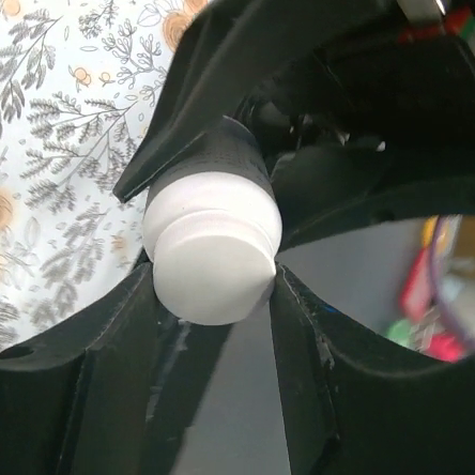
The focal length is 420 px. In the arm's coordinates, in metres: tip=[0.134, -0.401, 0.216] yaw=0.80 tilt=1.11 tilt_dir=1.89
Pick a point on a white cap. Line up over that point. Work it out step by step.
White cap: pixel (213, 263)
Going straight down, the gripper lands at: (214, 272)
Offset right in the image ≈ -0.015 m
Offset up in the image ≈ 0.004 m
Image right, in the arm's axes = (cos(yaw), sin(yaw)) = (cos(0.80), sin(0.80)) = (0.697, 0.717)
Image up, in the arm's axes = (-sin(yaw), cos(yaw)) = (-0.717, 0.697)
Move = offset right × image right + offset up × image up = -0.015 × (0.697, 0.717) + 0.004 × (-0.717, 0.697) = (-0.013, -0.008) m
Goal = tip + move = (0.134, -0.401) + (-0.013, -0.008) = (0.121, -0.409) m
Distance to move = √((-0.013)² + (-0.008)²) = 0.015 m
Lined up already (within 0.02 m)? 0.015 < 0.02, so yes
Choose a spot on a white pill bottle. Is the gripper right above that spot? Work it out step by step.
White pill bottle: pixel (211, 218)
Going straight down, the gripper lands at: (214, 272)
Offset right in the image ≈ -0.017 m
Offset up in the image ≈ 0.018 m
Image right, in the arm's axes = (cos(yaw), sin(yaw)) = (cos(0.80), sin(0.80)) = (0.697, 0.717)
Image up, in the arm's axes = (-sin(yaw), cos(yaw)) = (-0.717, 0.697)
Move = offset right × image right + offset up × image up = -0.017 × (0.697, 0.717) + 0.018 × (-0.717, 0.697) = (-0.025, 0.000) m
Goal = tip + move = (0.134, -0.401) + (-0.025, 0.000) = (0.109, -0.401) m
Distance to move = √((-0.025)² + 0.000²) = 0.025 m
Lined up (within 0.02 m)? 0.025 ≥ 0.02, so no
